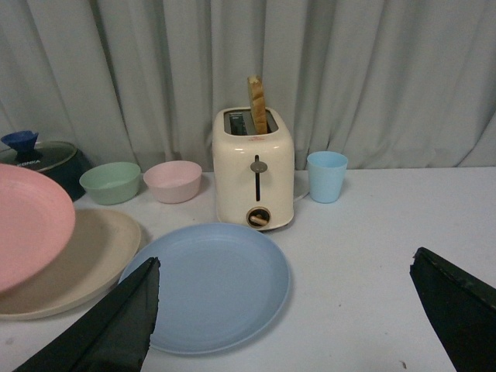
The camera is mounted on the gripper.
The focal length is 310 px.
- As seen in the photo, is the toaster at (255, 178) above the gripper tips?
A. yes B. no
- A
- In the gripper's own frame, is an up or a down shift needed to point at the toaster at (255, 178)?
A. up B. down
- B
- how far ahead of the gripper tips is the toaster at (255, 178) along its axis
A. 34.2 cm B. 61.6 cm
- A
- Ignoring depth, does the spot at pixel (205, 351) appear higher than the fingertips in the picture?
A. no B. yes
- A
